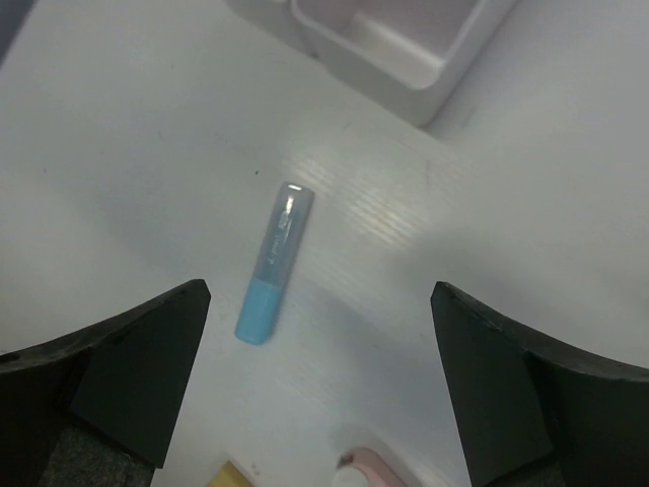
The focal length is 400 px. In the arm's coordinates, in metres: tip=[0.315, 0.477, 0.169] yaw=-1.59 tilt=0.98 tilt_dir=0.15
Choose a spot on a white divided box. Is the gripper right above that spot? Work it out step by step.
White divided box: at (404, 53)
Going straight down, the gripper lands at: (374, 284)
Offset right in the picture ≈ 0.024 m
Offset up in the picture ≈ 0.161 m
Picture right, in the arm's axes = (cos(yaw), sin(yaw)) = (cos(-1.59), sin(-1.59)) = (-0.019, -1.000)
Picture up, in the arm's axes = (-sin(yaw), cos(yaw)) = (1.000, -0.019)
Move = offset right × picture right + offset up × picture up = 0.024 × (-0.019, -1.000) + 0.161 × (1.000, -0.019) = (0.161, -0.027) m
Goal = tip + move = (0.315, 0.477) + (0.161, -0.027) = (0.476, 0.450) m
Length of the move = √(0.161² + (-0.027)²) = 0.163 m
Lined up (within 0.02 m)? 0.163 ≥ 0.02, so no
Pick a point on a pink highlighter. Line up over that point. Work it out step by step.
Pink highlighter: at (361, 467)
Going straight down, the gripper lands at: (374, 284)
Offset right in the picture ≈ -0.007 m
Offset up in the picture ≈ -0.119 m
Picture right, in the arm's axes = (cos(yaw), sin(yaw)) = (cos(-1.59), sin(-1.59)) = (-0.019, -1.000)
Picture up, in the arm's axes = (-sin(yaw), cos(yaw)) = (1.000, -0.019)
Move = offset right × picture right + offset up × picture up = -0.007 × (-0.019, -1.000) + (-0.119) × (1.000, -0.019) = (-0.119, 0.009) m
Goal = tip + move = (0.315, 0.477) + (-0.119, 0.009) = (0.196, 0.486) m
Length of the move = √((-0.119)² + 0.009²) = 0.119 m
Lined up before moving (within 0.02 m)? 0.119 ≥ 0.02, so no
